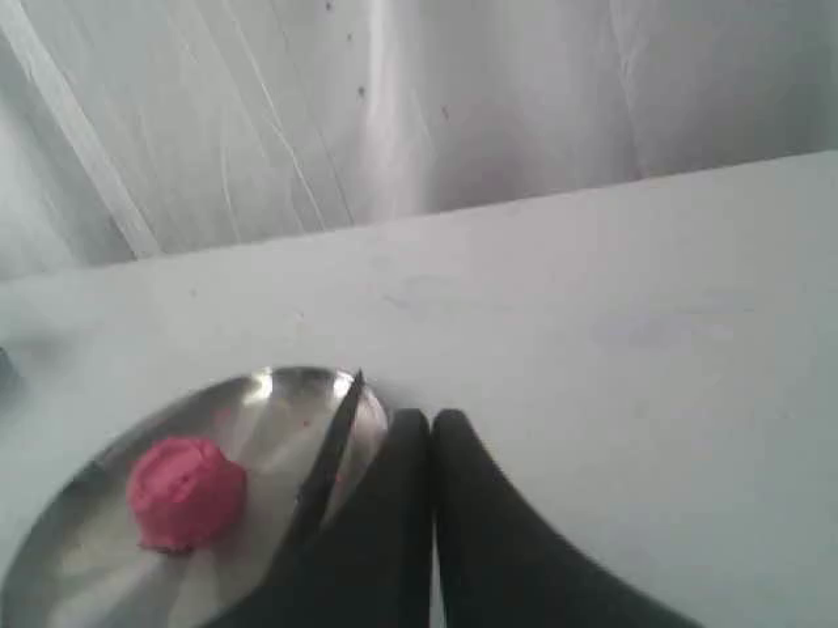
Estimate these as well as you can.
Suppose a grasp at the current spot misses the pink dough. Seen from the camera, which side of the pink dough did the empty grasp land on, right or left?
right

From the camera's view, does the pink dough add to the count of things on the gripper's right side?
no

